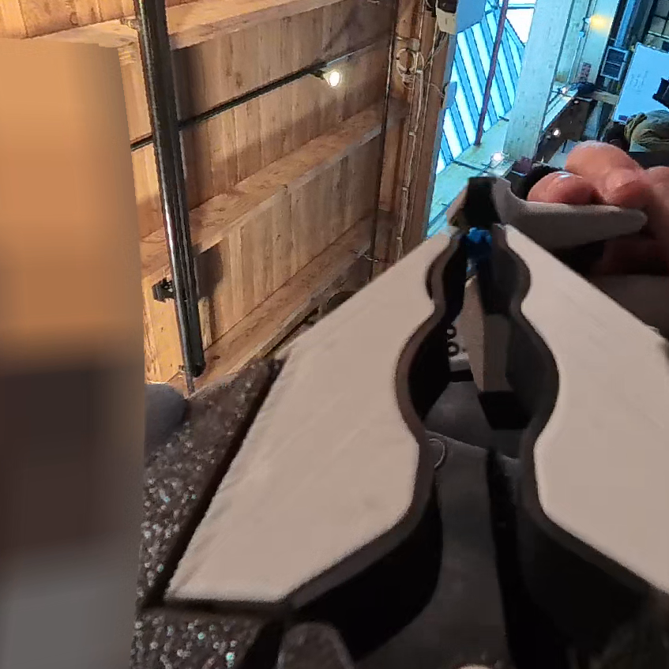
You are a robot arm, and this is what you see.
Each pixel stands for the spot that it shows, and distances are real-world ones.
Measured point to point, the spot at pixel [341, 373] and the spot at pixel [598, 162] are 6.8 inches apart.
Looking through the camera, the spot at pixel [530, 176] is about 11.5 inches away.
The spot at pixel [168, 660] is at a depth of 2.6 inches.
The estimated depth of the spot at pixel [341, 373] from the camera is 3.7 inches.
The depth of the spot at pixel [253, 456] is 3.3 inches.
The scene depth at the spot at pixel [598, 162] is 8.6 inches.
